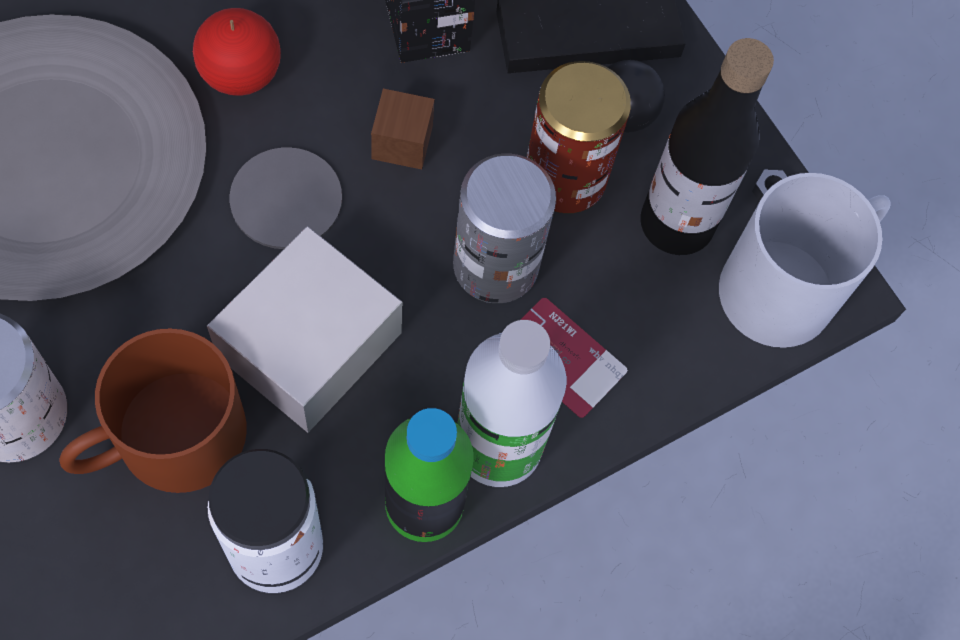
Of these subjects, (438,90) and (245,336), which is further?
(438,90)

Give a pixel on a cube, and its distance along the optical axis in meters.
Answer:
(402, 128), 1.043 meters

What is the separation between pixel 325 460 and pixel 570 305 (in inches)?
8.68

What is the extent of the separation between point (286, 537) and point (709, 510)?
907 mm

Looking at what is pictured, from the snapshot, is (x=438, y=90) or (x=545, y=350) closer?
(x=545, y=350)

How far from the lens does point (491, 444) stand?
895mm

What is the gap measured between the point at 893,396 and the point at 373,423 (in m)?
0.93

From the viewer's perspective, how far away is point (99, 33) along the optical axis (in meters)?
1.09

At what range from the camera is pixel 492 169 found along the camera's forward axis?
94.3 cm

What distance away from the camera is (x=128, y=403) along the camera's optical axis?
3.219 feet

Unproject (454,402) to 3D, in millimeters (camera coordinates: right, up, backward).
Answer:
(-19, -61, -1005)

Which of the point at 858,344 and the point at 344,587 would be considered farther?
the point at 858,344

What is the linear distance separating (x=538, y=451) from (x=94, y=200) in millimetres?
398

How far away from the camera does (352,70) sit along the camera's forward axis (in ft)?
3.63

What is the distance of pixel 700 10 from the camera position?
1.91 metres

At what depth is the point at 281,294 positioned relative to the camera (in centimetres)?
96.3

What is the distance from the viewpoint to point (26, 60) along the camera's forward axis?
1081 mm

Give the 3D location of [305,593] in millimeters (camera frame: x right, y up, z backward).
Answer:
(-121, -190, -946)

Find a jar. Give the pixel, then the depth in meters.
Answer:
(266, 520), 0.822 meters
